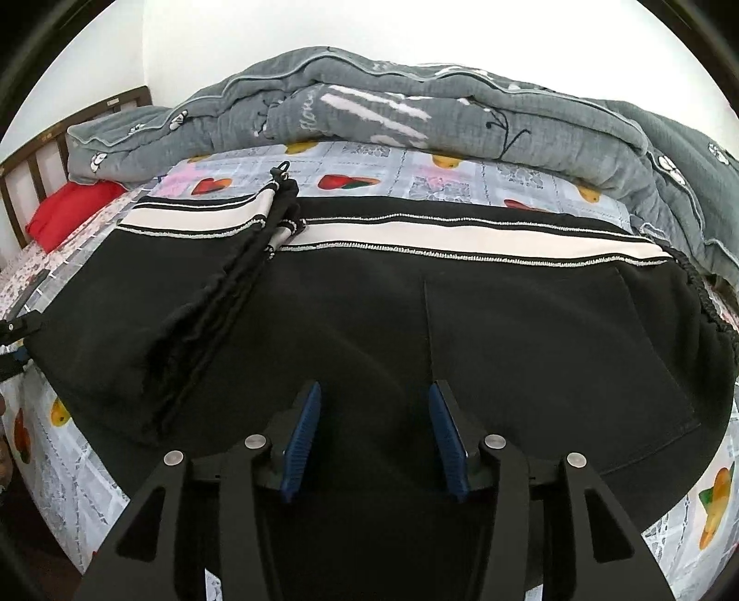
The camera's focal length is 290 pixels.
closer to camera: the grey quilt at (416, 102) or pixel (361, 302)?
pixel (361, 302)
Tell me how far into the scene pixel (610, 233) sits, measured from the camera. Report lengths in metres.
0.183 metres
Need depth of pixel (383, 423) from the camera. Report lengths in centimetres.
12.9 centimetres
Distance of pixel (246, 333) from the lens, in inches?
6.4 inches
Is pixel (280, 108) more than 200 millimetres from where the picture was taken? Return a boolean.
true
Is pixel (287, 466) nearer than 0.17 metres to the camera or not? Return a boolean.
true
